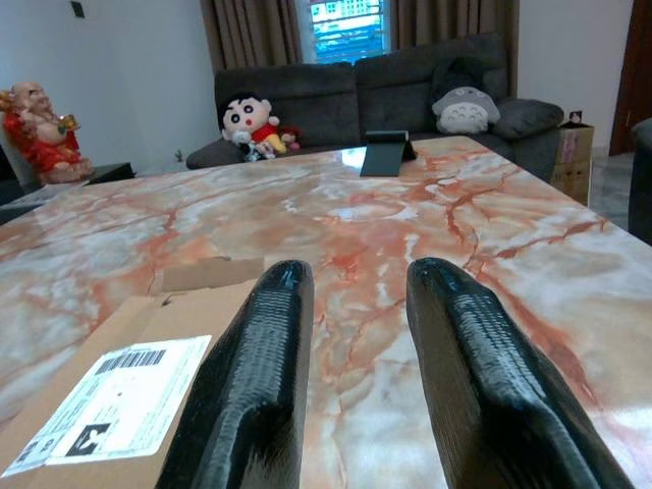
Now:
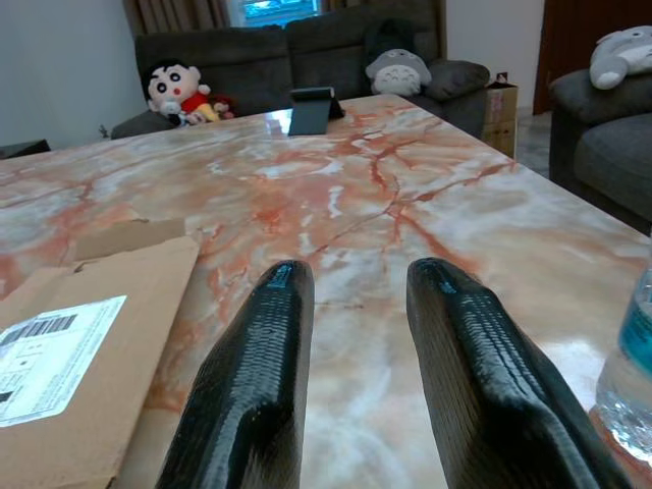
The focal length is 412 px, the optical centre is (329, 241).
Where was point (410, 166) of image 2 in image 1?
[488, 217]
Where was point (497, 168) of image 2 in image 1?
[586, 226]
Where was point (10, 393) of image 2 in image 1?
[108, 425]
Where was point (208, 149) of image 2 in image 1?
[282, 185]
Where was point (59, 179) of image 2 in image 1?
[145, 207]
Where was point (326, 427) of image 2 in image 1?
out of view
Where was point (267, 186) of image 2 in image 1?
[341, 229]
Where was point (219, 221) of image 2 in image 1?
hidden
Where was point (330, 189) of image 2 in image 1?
[406, 237]
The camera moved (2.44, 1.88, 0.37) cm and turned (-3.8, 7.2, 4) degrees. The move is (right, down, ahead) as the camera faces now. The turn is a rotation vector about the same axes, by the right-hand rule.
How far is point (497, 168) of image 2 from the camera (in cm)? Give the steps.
Match in image 1: (586, 226)
Lens distortion: small
With the camera's turn undone = (586, 226) rotated by (3.8, -7.2, -4) degrees = (518, 185)
Shift in x = 518 - 497 = 21 px
Pixels from centre = 518 - 329 = 189 px
Depth = (focal length * move right - pixels from centre * move ahead) / shift = (412 * 2.44 - 189 * 0.37) / 21 = (1005.28 - 69.93) / 21 = 935.35 / 21 = 44.5 cm
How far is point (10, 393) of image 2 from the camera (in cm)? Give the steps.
Match in image 1: (108, 425)
Lens distortion: small
With the camera's turn undone = (108, 425) rotated by (3.8, -7.2, -4) degrees = (58, 423)
Shift in x = 58 - 10 = 48 px
Pixels from centre = 58 - 329 = -271 px
Depth = (focal length * move right - pixels from centre * move ahead) / shift = (412 * 2.44 - (-271) * 0.37) / 48 = (1005.28 - (-100.27)) / 48 = 1105.55 / 48 = 23.0 cm
